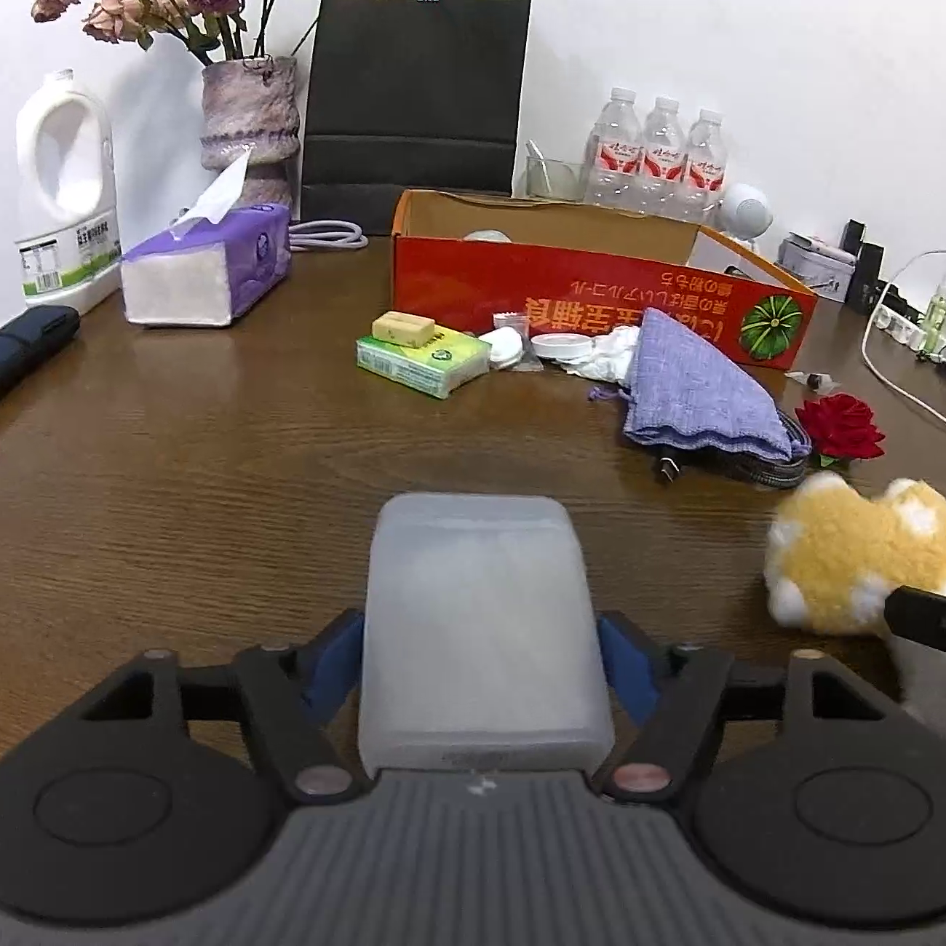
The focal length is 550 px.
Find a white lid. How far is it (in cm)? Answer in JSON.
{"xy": [560, 348], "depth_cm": 33.5}
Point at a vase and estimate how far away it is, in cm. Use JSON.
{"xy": [251, 124], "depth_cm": 49.9}
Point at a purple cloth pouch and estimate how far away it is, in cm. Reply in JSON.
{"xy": [691, 386], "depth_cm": 27.5}
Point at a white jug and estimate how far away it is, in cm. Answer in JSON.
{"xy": [65, 190], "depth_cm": 33.1}
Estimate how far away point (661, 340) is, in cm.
30.8
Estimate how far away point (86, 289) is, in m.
0.369
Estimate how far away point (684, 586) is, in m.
0.206
